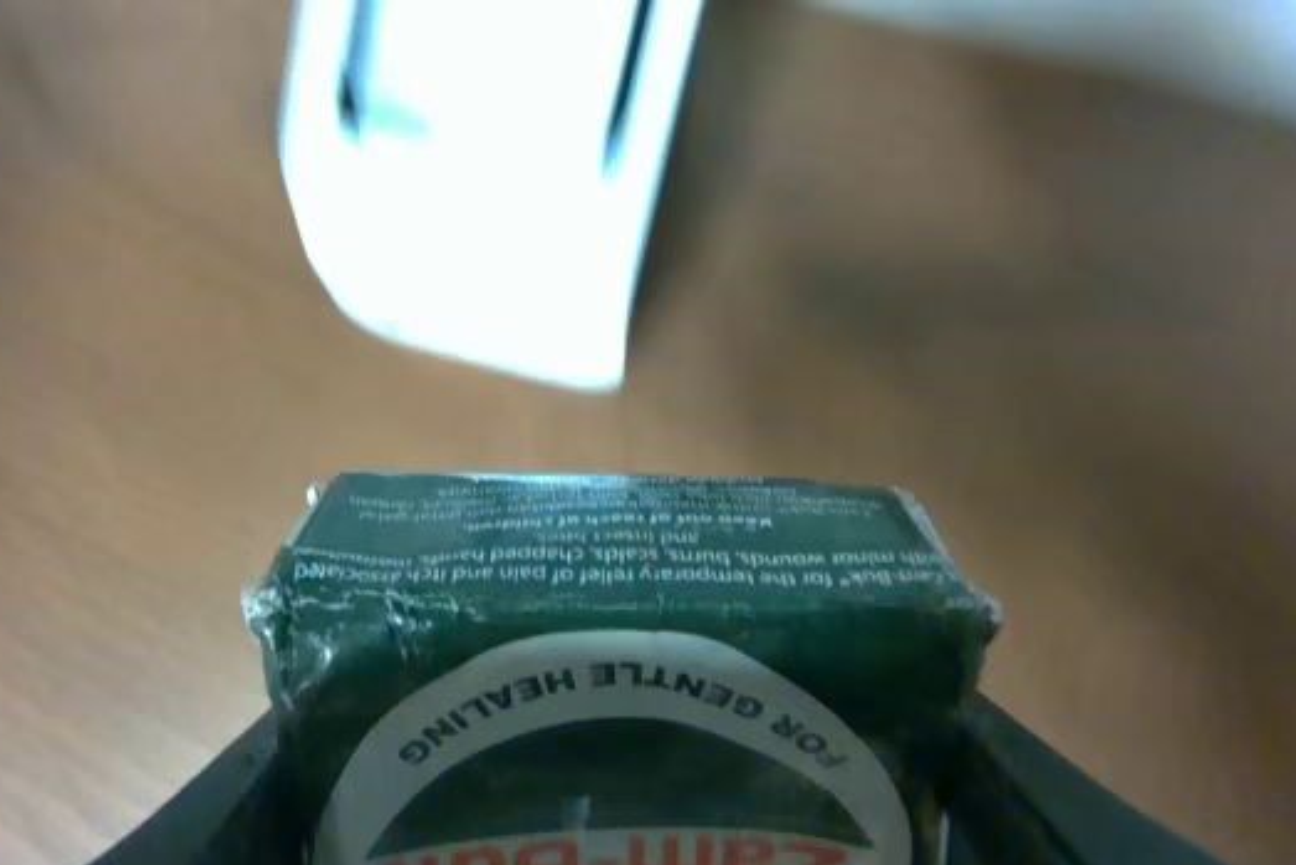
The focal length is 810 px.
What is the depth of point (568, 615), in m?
0.066
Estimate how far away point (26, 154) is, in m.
0.253
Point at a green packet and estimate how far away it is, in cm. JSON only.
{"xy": [623, 677], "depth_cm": 6.7}
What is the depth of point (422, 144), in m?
0.179
